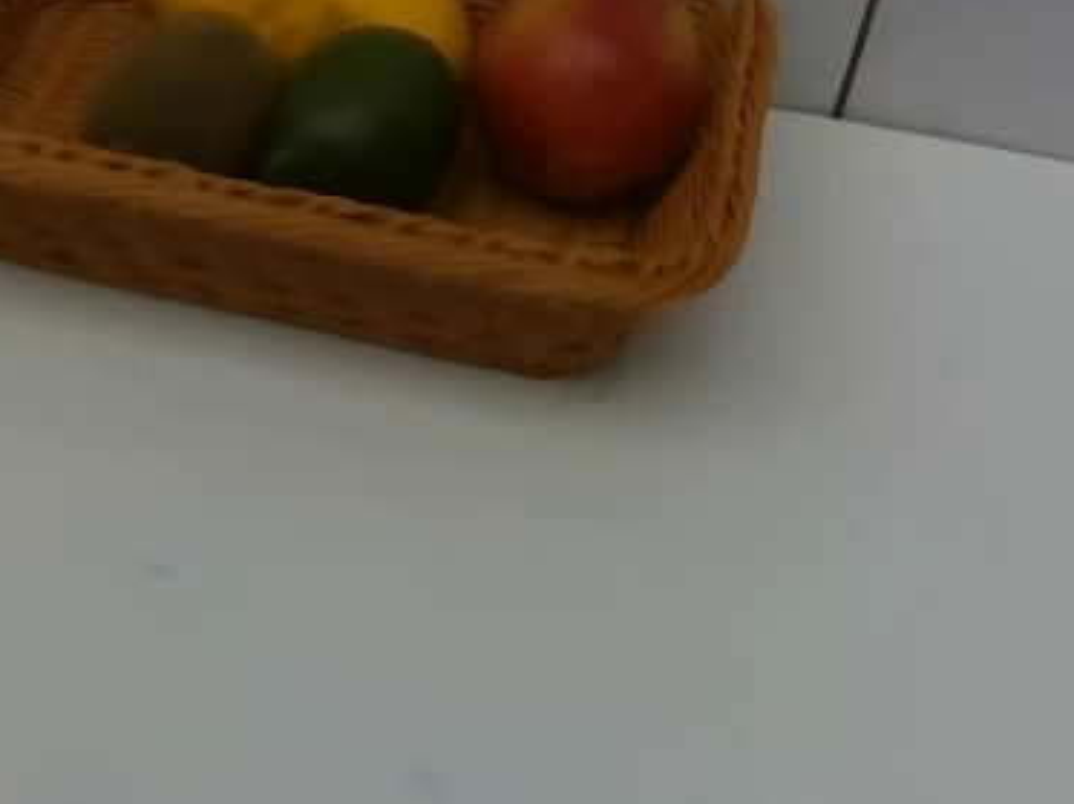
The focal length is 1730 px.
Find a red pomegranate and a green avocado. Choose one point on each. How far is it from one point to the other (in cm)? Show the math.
Red pomegranate: pixel (588, 79), depth ≈ 56.1 cm
Green avocado: pixel (361, 113), depth ≈ 54.4 cm
Difference in the image plane ≈ 7.4 cm
Depth difference = 56.1 - 54.4 = 1.7 cm
Distance = √(difference in the image plane² + depth difference²) = √(7.4² + 1.7²) = 7.6 cm
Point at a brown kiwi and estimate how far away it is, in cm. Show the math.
Position in the image: (182, 90)
Edge pixels: (107, 66), (262, 112)
Size in the image = √((262 - 107)² + (112 - 66)²) = 162 px
Physical size ≈ 5.3 cm
Distance from the camera = focal length × physical size / size in the image = 1730 × 5.3 / 162 = 56.6 cm
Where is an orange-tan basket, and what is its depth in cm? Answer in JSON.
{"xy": [263, 260], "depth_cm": 53.2}
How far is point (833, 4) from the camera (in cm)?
65.0
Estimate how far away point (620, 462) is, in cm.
54.1
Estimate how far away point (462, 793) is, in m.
0.451
